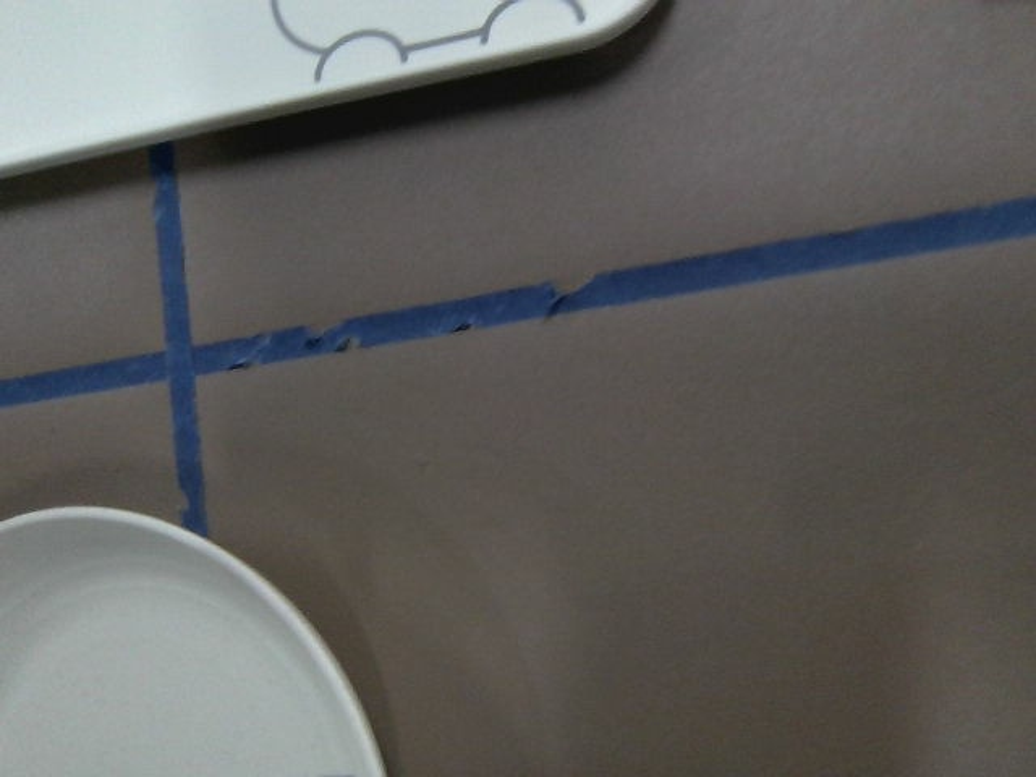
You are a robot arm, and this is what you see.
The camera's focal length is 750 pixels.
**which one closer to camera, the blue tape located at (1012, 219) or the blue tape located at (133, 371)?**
blue tape located at (1012, 219)

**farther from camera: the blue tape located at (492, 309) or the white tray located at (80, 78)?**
white tray

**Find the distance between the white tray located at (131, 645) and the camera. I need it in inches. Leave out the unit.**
9.4

